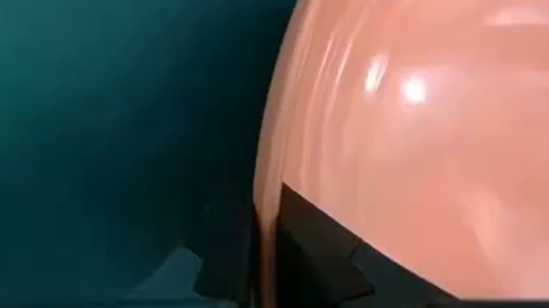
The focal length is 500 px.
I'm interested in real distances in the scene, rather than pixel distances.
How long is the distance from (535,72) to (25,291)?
0.172 meters

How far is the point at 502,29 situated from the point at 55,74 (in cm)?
13.7

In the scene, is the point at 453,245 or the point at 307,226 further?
the point at 453,245

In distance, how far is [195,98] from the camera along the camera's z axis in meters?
0.179

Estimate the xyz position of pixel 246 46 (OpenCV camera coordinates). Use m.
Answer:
(-0.011, -0.041, 0.186)

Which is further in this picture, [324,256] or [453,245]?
[453,245]

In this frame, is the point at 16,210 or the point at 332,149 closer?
the point at 332,149

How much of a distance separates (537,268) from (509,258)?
0.47 inches

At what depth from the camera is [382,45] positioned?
129mm

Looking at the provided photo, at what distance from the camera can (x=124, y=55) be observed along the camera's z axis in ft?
0.545

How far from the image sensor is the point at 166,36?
0.172 metres

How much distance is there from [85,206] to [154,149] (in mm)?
31

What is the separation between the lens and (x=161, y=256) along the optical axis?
17.7 centimetres

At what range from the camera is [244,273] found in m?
0.067

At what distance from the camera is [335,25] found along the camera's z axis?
0.384 ft

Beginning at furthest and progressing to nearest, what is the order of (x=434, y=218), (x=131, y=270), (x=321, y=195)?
(x=131, y=270) > (x=434, y=218) > (x=321, y=195)

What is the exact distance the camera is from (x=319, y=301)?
0.222 ft

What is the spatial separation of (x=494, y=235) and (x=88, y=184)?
5.01 inches

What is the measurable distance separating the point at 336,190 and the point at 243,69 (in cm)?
7.8

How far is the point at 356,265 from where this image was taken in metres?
0.071

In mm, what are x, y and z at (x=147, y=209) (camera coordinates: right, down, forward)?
(-45, 20, 174)

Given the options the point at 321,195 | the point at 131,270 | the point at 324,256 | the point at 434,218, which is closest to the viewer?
the point at 324,256

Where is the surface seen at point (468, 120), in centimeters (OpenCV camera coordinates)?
(5.3, -1.0, 14.5)
